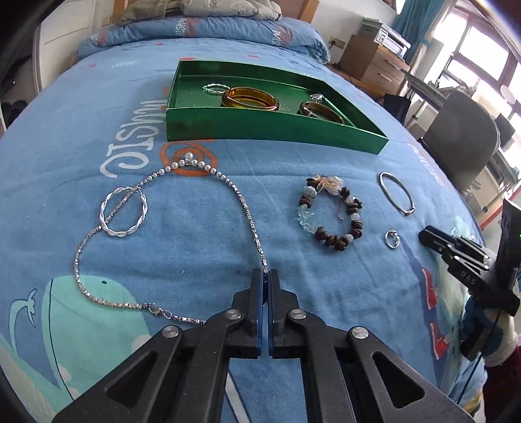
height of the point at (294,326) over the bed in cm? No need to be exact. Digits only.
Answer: 4
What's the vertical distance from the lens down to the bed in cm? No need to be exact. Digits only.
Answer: 12
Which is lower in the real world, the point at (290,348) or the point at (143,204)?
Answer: point at (143,204)
